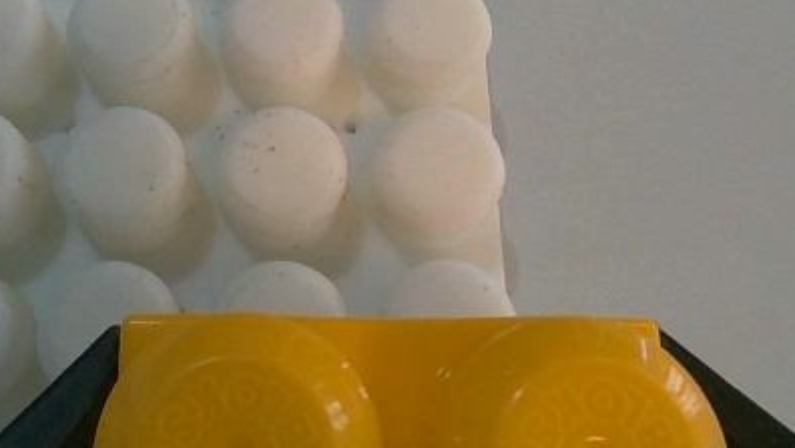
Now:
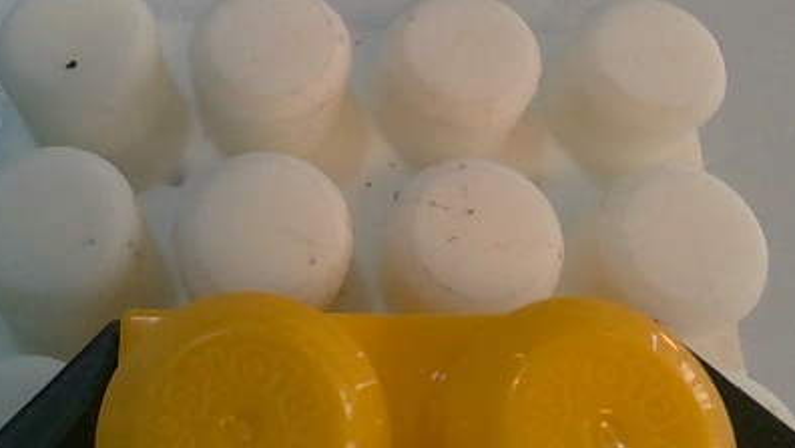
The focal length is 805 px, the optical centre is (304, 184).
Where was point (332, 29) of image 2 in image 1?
[176, 7]
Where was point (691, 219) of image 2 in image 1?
[442, 153]
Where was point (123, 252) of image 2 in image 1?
[15, 183]
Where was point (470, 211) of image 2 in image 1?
[271, 150]
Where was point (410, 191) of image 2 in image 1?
[228, 135]
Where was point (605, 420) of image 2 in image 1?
moved
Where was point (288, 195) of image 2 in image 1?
[136, 139]
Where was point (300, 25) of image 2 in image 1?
[150, 5]
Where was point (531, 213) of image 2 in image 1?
[316, 150]
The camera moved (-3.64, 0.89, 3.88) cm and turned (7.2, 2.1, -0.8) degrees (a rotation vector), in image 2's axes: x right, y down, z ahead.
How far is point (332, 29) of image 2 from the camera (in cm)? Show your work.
Same point in image 1: (176, 7)
Lens distortion: small
With the camera's turn undone = (176, 7) rotated by (-7.2, -2.1, 0.8) degrees = (150, 108)
Shift in x = 150 − 332 = -182 px
Pixels from centre = 150 − 304 = -154 px
Depth = (focal length × move right − pixels from centre × move ahead) ÷ shift = (805 × (-3.64) − (-154) × 3.88) ÷ (-182) = (-2930.2 − (-597.52)) ÷ (-182) = -2332.68 ÷ (-182) = 12.8 cm
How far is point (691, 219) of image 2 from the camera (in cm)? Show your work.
Same point in image 1: (442, 153)
Lens distortion: small
With the camera's turn undone = (442, 153) rotated by (-7.2, -2.1, 0.8) degrees = (412, 256)
Shift in x = 412 − 691 = -279 px
Pixels from centre = 412 − 304 = 108 px
Depth = (focal length × move right − pixels from centre × move ahead) ÷ shift = (805 × (-3.64) − 108 × 3.88) ÷ (-279) = (-2930.2 − 419.04) ÷ (-279) = -3349.24 ÷ (-279) = 12.0 cm
